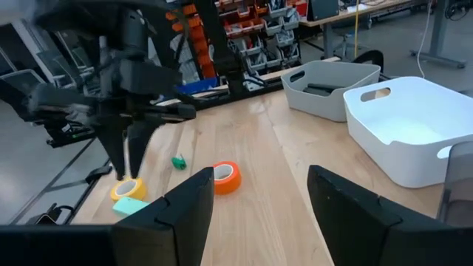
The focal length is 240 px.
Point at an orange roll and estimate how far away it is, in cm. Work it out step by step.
Location: (227, 176)
Opposite edges: (227, 161), (228, 193)
Span in pixels = √((228 - 227)² + (193 - 161)²) = 32 px
Actual span ≈ 5.9 cm
Distance from the camera = focal length × actual span / span in pixels = 240 × 5.9 / 32 = 44.2 cm
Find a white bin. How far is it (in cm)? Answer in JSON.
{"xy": [408, 125], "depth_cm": 44.0}
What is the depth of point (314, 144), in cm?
46.7
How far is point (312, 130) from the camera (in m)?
0.51
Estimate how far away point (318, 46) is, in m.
3.48
